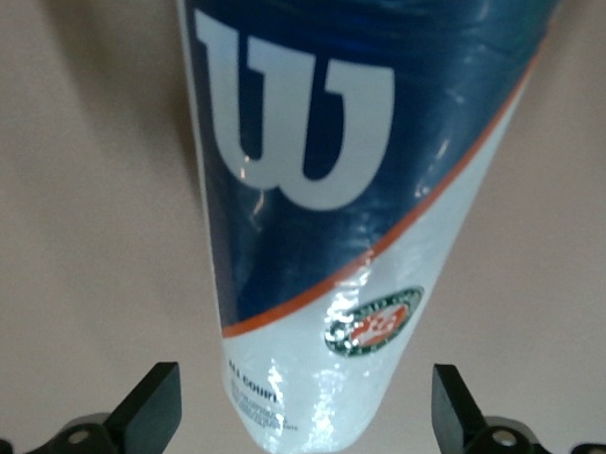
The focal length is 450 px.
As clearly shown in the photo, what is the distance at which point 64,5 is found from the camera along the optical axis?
12.7 centimetres

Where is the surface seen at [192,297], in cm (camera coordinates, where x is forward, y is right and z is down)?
(22.4, -5.3, 3.4)

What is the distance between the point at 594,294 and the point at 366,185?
0.217m

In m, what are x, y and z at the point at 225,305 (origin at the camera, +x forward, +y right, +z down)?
(0.130, -0.022, 0.022)

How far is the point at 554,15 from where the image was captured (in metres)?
0.127

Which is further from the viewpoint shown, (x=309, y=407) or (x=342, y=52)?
(x=309, y=407)

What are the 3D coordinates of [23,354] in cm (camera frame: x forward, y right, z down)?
(25.4, -15.1, 7.0)

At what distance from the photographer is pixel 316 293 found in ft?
0.348

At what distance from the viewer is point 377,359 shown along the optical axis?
13.4 cm

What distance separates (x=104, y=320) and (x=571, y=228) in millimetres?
231

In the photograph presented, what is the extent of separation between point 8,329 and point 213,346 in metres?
0.102

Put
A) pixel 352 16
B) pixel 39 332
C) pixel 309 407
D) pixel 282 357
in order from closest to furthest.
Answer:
pixel 352 16 < pixel 282 357 < pixel 309 407 < pixel 39 332

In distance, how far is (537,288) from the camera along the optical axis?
230 millimetres

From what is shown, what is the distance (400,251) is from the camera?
99 mm

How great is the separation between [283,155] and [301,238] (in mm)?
20

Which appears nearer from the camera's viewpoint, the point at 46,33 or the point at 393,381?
the point at 46,33

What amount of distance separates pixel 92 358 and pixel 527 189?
9.59 inches

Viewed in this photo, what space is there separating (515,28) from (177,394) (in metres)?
0.150

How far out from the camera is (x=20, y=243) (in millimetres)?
193

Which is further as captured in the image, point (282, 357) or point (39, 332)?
point (39, 332)

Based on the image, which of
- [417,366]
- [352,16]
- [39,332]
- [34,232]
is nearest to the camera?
[352,16]

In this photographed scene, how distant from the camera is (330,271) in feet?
0.330

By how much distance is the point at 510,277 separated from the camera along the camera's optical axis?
22.2 cm
